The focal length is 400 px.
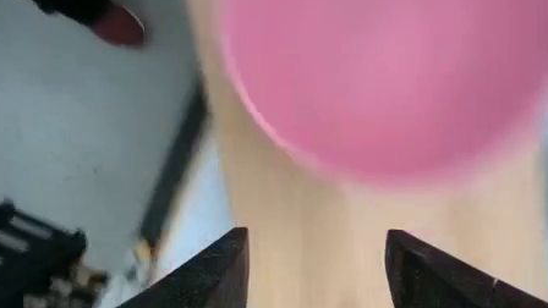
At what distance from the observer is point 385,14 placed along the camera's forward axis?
0.201m

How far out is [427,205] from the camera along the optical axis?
247mm

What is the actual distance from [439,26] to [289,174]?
0.113 meters

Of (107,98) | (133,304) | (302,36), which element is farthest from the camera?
(107,98)

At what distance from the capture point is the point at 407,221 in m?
0.246

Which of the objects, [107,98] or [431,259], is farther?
[107,98]

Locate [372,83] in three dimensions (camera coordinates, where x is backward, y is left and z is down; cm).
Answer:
(-20.3, -5.0, -3.6)

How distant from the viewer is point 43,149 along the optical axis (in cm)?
89.7

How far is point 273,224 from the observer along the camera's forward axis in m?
0.243

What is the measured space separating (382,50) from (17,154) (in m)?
0.947

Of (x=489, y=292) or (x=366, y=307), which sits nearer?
(x=489, y=292)

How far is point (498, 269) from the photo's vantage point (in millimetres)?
251

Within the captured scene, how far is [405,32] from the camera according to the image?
202 mm

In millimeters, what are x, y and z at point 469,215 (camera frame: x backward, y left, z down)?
(-248, -125, 40)

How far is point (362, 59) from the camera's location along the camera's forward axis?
0.203 meters

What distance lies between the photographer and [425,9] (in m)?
0.200

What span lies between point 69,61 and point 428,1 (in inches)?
34.21

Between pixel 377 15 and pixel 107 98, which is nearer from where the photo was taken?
pixel 377 15

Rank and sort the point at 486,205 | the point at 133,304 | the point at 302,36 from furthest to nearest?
the point at 486,205 → the point at 302,36 → the point at 133,304

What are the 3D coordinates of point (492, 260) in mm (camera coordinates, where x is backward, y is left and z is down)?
(-250, -142, 70)

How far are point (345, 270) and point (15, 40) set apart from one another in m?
0.936

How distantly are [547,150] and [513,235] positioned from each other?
0.081m
